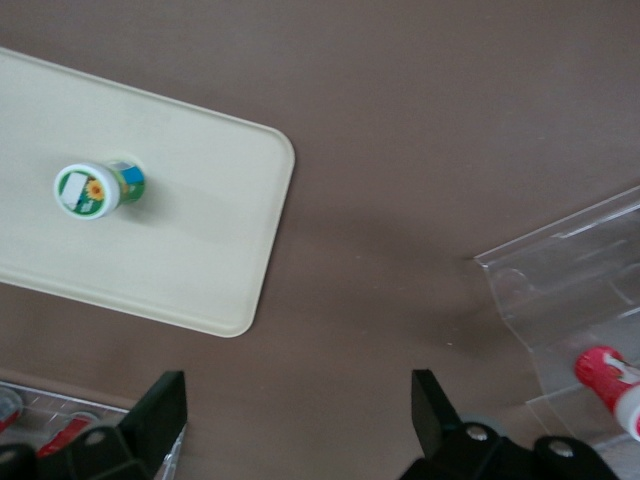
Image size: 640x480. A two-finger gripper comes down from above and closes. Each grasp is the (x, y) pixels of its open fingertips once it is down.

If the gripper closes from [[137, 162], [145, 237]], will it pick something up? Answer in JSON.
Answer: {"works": false, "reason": "slips"}

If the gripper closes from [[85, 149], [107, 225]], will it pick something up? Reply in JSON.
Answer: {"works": true}

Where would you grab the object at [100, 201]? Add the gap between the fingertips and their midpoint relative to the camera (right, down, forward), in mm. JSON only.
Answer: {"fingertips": [[84, 152], [113, 222]], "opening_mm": 76, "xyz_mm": [-234, -54, 397]}

